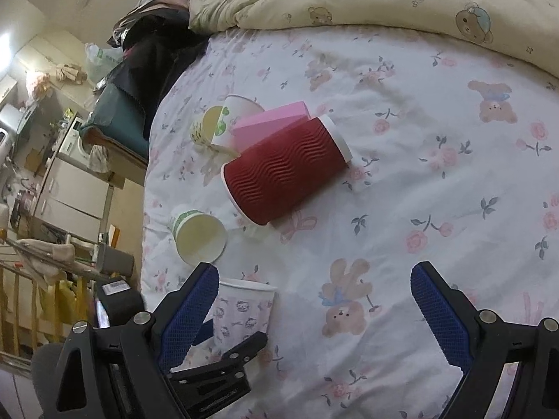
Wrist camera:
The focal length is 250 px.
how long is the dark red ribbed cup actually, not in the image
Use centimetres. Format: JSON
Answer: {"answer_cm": 12.8}
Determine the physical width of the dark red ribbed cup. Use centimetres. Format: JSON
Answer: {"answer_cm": 7.9}
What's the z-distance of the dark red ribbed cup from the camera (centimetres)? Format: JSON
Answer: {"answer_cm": 25.1}
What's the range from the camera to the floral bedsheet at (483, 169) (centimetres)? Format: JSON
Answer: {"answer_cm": 20.2}
